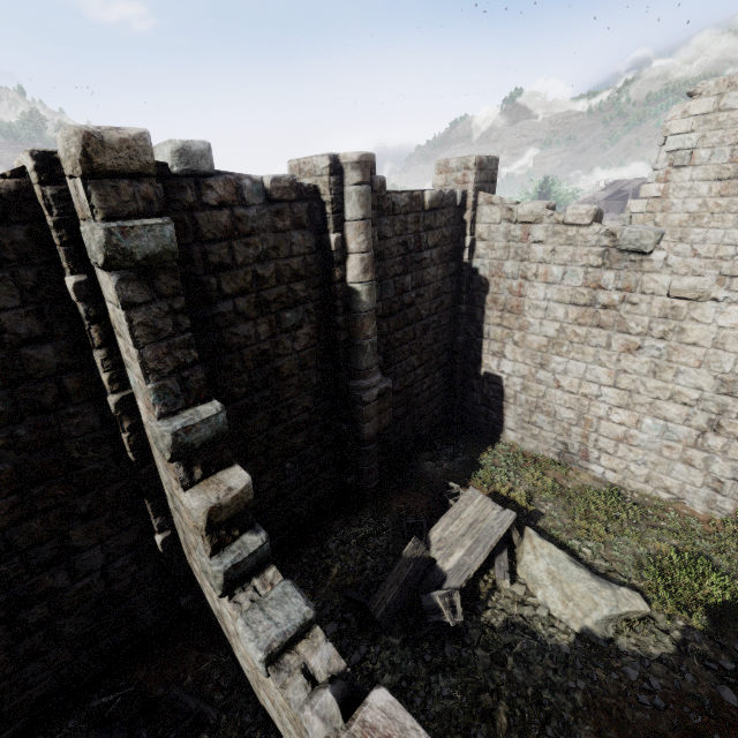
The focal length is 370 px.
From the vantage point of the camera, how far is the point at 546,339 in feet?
33.2

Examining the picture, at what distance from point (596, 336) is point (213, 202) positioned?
8970 mm

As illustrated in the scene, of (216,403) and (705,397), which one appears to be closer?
(216,403)

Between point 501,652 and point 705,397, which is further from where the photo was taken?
point 705,397

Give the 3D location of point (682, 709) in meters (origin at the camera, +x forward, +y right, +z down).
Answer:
(5.45, 4.62, 5.03)

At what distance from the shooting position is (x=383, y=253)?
8.73 m

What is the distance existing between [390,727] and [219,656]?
14.6 ft

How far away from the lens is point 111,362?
5121 millimetres

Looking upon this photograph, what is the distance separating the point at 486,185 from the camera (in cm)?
1041

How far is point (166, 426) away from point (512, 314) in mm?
9180

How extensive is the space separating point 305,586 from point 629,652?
5990 millimetres

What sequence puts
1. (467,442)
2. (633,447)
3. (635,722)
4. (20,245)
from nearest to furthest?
(20,245)
(635,722)
(633,447)
(467,442)

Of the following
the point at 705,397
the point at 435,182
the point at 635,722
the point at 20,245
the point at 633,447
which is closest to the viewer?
the point at 20,245

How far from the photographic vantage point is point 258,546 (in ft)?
17.3

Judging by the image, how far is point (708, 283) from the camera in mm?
7426

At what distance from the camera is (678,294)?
7.81 m

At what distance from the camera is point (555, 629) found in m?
6.62

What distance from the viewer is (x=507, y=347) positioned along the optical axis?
11.0m

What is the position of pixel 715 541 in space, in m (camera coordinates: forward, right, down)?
(8.05, 7.56, 3.76)

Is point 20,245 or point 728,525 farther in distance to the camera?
point 728,525

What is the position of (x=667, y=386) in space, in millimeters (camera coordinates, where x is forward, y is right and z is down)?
(8500, 6866, 412)

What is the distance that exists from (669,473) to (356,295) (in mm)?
8723

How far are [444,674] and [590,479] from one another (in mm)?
6719
